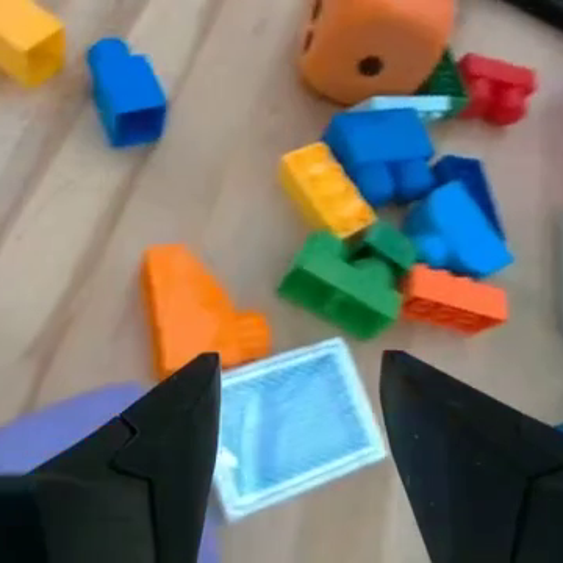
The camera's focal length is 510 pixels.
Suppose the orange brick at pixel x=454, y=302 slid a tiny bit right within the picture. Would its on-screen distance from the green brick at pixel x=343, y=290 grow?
yes

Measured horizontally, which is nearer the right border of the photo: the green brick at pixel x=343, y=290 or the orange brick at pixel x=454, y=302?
the orange brick

